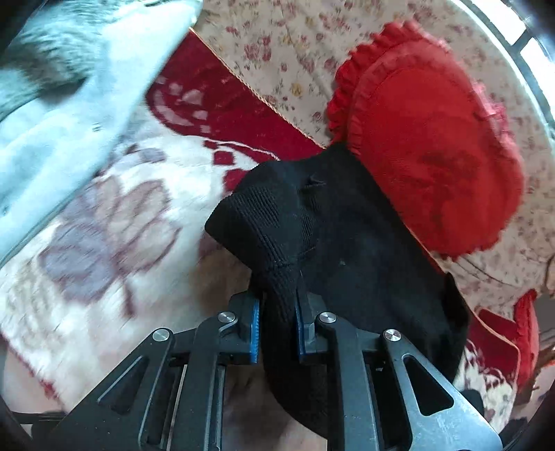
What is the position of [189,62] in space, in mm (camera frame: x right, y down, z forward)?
(-114, -220, 206)

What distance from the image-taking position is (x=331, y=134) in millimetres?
343

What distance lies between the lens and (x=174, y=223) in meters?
0.150

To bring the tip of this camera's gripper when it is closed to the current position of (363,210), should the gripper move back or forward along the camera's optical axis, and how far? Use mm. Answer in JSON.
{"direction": "forward", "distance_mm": 79}

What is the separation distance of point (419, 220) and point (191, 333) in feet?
1.129

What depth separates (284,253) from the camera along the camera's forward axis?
0.329 feet

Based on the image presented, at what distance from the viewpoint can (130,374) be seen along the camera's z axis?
0.046 meters

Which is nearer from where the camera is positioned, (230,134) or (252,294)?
(252,294)

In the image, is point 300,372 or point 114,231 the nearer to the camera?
point 300,372

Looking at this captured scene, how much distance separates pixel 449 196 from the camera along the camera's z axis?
0.237m

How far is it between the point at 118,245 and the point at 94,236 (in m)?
0.024

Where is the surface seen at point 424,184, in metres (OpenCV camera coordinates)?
(0.216, -0.061, 0.248)

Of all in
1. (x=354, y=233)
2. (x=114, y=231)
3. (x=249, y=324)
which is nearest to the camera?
(x=249, y=324)

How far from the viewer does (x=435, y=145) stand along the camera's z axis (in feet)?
0.691

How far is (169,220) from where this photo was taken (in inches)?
5.87

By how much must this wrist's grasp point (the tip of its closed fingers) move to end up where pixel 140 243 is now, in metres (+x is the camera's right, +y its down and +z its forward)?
(-0.096, -0.023, 0.001)

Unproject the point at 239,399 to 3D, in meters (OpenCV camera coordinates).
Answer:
(-0.023, 0.116, 0.107)

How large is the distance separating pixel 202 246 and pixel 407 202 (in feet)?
0.952

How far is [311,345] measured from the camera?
0.226ft

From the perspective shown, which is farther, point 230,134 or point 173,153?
point 230,134

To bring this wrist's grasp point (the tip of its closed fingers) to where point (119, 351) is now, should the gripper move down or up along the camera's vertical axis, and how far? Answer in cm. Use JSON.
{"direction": "down", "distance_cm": 4.7}

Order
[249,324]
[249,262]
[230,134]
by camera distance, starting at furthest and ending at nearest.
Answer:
[230,134], [249,262], [249,324]

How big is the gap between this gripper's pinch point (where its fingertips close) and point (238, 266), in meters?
0.038

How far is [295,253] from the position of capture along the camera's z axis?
0.106 metres

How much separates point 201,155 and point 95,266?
140mm

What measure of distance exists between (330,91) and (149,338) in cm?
39.8

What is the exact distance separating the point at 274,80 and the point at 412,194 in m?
0.306
